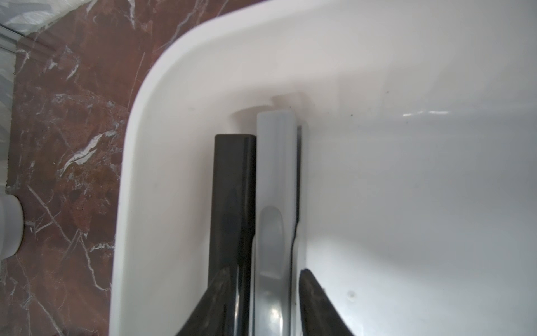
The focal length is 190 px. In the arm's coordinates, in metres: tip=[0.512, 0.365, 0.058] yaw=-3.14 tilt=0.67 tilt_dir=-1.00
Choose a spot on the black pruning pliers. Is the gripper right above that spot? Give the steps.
Black pruning pliers: at (232, 189)
Where the gripper would land: (267, 272)
Offset right in the image: about -0.020 m
Offset up in the image: about 0.040 m
Image right, in the arm's axes = (cos(yaw), sin(yaw)) = (cos(-3.14), sin(-3.14)) = (-1.000, -0.002)
Image up, in the arm's axes = (-sin(yaw), cos(yaw)) = (0.002, -1.000)
Move = offset right * image right + offset up * image up = -0.020 * (-1.000, -0.002) + 0.040 * (0.002, -1.000) = (0.020, -0.040) m
Target = tip + move = (0.512, 0.365) + (0.020, -0.040) = (0.532, 0.325) m
Length of the move = sqrt(0.020^2 + (-0.040)^2) = 0.045 m
Lined up (within 0.02 m)? 0.045 >= 0.02, so no
